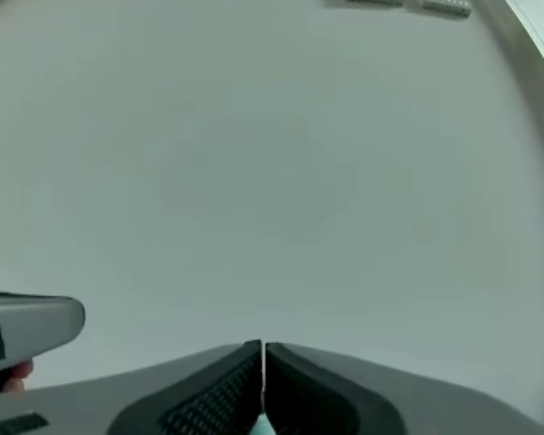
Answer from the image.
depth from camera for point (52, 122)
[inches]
Close to 10.6 in.

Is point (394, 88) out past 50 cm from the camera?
No.

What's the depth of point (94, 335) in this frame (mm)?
I'd estimate 211 mm.

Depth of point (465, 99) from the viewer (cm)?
Approximately 23.8 cm.

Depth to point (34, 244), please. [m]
Approximately 0.235 m.

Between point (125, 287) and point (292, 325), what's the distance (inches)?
They're about 6.6 in apart.

